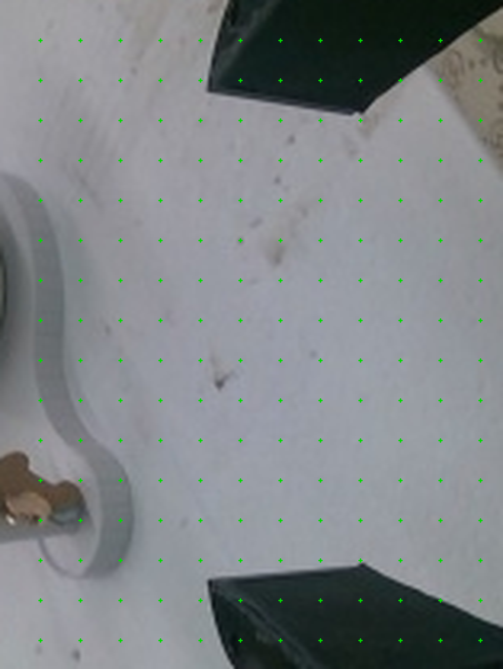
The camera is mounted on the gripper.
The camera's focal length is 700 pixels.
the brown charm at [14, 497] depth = 27.0 centimetres
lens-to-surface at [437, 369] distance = 19.9 centimetres
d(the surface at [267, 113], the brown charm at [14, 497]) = 17.5 centimetres
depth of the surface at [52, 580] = 32.8 centimetres
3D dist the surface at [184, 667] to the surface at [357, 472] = 11.4 centimetres
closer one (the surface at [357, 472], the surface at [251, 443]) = the surface at [357, 472]
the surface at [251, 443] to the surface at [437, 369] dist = 7.7 centimetres
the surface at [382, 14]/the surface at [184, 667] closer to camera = the surface at [382, 14]
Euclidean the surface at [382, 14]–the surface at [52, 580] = 30.8 centimetres
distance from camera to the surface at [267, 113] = 25.6 centimetres
